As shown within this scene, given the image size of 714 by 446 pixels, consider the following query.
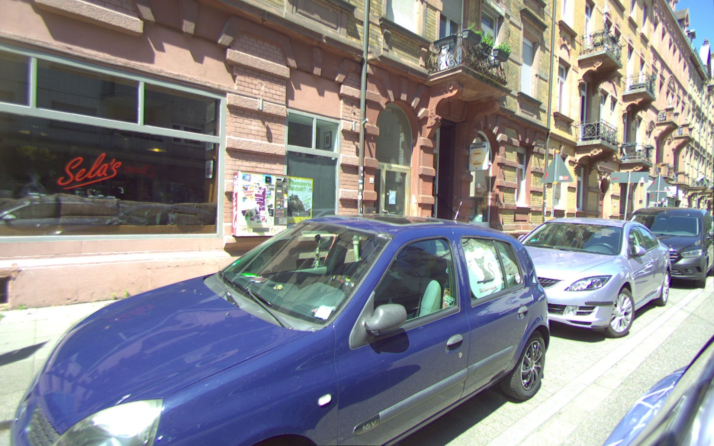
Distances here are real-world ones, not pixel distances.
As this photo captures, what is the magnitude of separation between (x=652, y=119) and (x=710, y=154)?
2433cm

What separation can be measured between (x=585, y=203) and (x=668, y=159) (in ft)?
55.1

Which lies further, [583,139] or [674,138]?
[674,138]

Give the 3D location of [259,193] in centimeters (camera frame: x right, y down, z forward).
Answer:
(-155, -41, 614)

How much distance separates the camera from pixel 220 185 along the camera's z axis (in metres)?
5.97

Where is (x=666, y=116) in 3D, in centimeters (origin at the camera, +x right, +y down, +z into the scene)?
(2122, -668, 2496)

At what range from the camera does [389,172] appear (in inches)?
389

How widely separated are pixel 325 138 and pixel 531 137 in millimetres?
8994

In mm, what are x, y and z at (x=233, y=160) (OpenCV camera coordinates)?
(-1983, -947, 6185)

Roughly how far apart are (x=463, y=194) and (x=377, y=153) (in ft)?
12.1

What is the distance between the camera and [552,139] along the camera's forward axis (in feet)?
46.6

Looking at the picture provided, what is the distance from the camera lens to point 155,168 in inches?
408

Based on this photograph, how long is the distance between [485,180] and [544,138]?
3.95m

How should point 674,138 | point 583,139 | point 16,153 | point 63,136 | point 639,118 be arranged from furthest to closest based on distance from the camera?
point 674,138, point 639,118, point 583,139, point 63,136, point 16,153

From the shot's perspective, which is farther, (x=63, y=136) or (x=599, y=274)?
(x=63, y=136)

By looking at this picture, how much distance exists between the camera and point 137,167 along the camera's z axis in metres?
10.1

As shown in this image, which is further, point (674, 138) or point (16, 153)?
point (674, 138)

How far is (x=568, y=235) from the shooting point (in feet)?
21.4

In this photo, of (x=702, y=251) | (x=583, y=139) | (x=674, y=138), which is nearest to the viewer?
(x=702, y=251)

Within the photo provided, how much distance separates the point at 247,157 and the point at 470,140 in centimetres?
636

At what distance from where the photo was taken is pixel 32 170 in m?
7.14

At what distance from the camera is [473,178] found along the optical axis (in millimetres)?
12077

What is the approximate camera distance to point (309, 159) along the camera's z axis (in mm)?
7179
